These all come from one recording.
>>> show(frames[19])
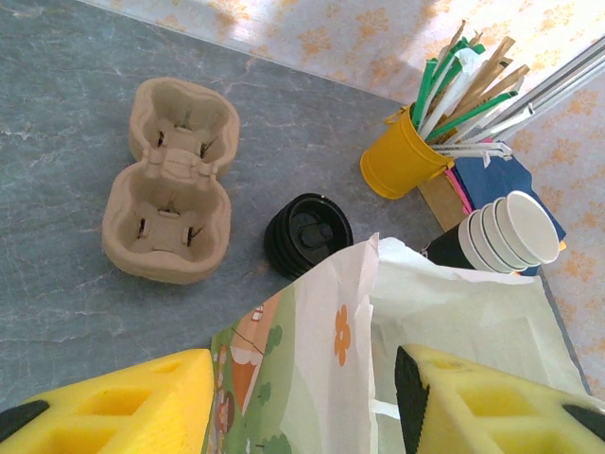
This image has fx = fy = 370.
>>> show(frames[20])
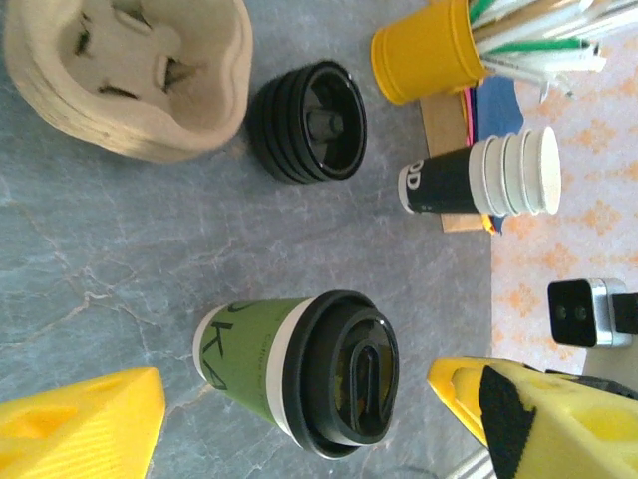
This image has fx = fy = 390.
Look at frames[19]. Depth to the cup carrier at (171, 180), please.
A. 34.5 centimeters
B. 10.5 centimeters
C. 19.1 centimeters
A
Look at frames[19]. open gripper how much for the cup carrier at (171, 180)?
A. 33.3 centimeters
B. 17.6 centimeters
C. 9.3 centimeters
C
